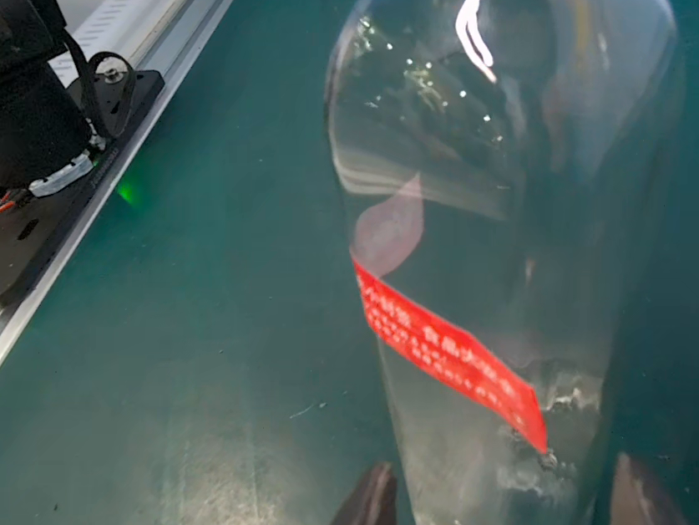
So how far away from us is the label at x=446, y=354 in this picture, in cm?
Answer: Looks like 10.6 centimetres.
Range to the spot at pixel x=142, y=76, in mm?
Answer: It's roughly 492 millimetres from the lens.
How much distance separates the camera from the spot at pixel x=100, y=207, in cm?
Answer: 41.4 centimetres or so.
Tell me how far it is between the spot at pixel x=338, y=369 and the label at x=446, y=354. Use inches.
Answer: About 7.5 inches apart.
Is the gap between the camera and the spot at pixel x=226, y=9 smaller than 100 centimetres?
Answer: Yes
